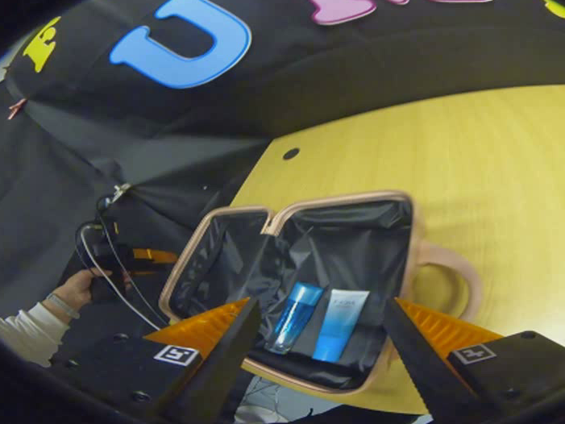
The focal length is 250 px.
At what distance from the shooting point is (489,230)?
0.221 metres

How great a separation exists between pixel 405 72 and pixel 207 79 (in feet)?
1.535

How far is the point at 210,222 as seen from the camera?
52.5 cm

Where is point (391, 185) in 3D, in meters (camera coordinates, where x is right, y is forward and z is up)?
(0.177, 0.373, 0.051)

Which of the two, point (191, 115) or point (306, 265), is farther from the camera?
point (191, 115)

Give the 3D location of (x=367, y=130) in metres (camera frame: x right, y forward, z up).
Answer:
(0.189, 0.506, 0.214)

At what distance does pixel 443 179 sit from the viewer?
31.3 cm

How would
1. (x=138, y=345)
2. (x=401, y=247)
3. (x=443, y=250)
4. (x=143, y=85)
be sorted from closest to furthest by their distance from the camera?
(x=138, y=345)
(x=443, y=250)
(x=401, y=247)
(x=143, y=85)

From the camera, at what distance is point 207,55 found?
0.420 metres

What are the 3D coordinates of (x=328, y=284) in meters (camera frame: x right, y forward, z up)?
(0.061, 0.319, -0.112)

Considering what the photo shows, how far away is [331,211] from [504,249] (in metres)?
0.254

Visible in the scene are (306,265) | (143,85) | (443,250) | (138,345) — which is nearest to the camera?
(138,345)

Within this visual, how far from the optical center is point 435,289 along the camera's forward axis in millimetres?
230

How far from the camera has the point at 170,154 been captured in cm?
60.4

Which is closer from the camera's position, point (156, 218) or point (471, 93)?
point (471, 93)

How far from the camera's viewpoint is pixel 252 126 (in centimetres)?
64.4

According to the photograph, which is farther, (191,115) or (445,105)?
(191,115)

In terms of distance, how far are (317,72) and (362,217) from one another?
0.397m

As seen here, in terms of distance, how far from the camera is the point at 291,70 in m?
0.466

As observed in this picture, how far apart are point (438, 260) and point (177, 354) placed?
0.265 metres

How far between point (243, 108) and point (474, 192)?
57.5 centimetres

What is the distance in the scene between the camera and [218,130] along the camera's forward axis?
0.623 m

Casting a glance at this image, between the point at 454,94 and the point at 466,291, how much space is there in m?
0.516
